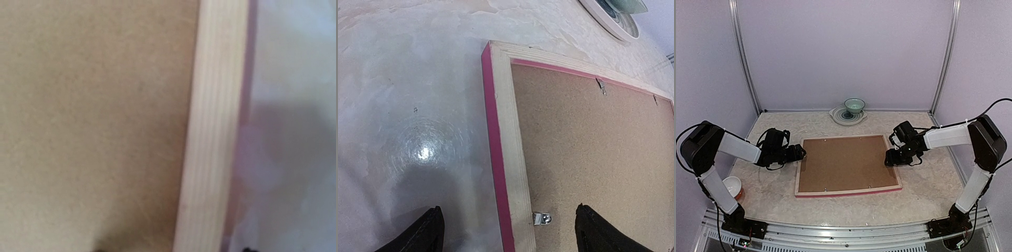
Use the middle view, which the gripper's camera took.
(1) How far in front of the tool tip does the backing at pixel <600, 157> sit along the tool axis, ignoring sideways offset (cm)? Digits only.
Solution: 5.8
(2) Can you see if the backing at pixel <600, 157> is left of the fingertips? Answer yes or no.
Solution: no
